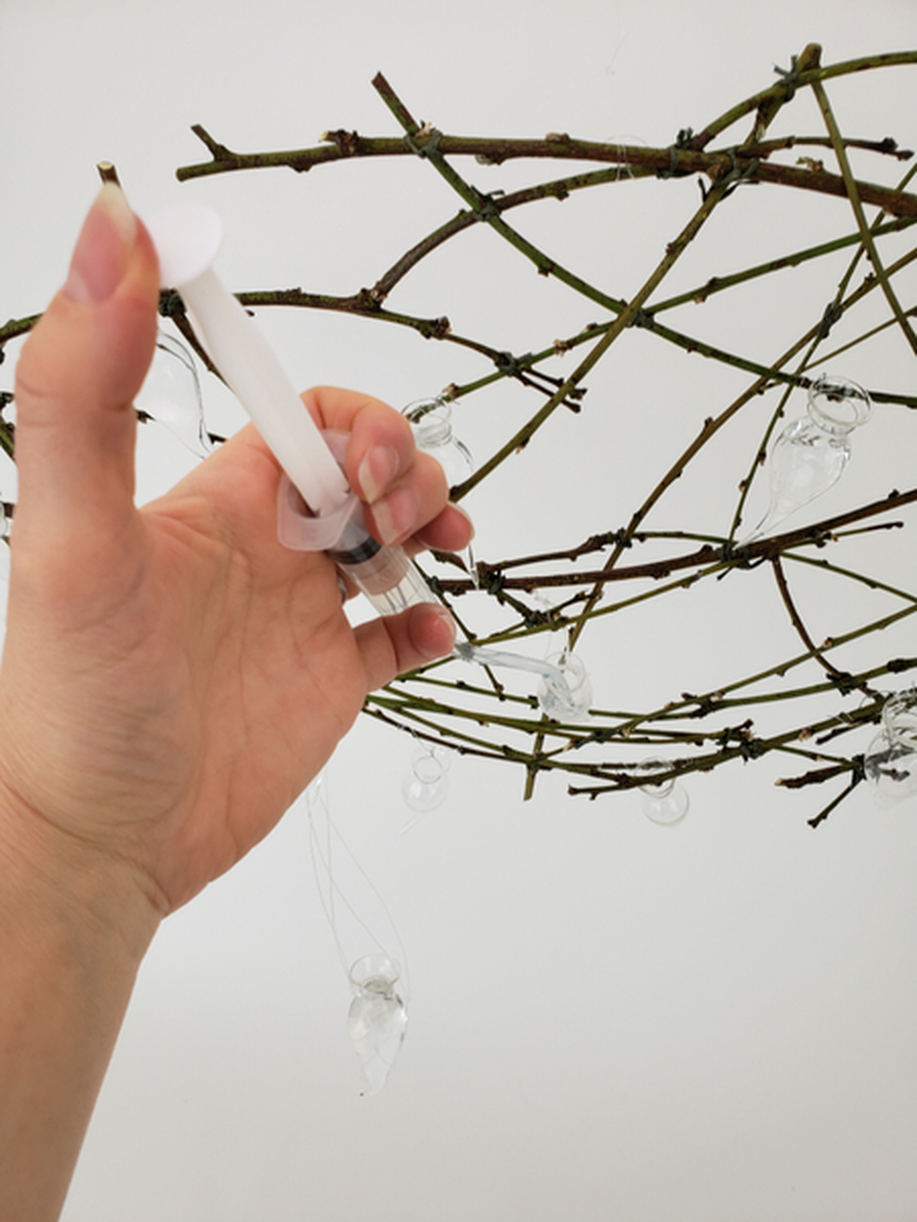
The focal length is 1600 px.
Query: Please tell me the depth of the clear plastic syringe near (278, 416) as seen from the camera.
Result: About 16.0 inches
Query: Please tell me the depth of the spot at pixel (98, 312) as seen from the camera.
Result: About 14.3 inches
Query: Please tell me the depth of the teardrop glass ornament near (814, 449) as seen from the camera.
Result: About 17.5 inches
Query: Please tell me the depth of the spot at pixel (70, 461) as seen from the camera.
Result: About 15.5 inches
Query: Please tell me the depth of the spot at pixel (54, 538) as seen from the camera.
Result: About 16.5 inches
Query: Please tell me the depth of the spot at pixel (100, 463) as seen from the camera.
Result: About 15.7 inches
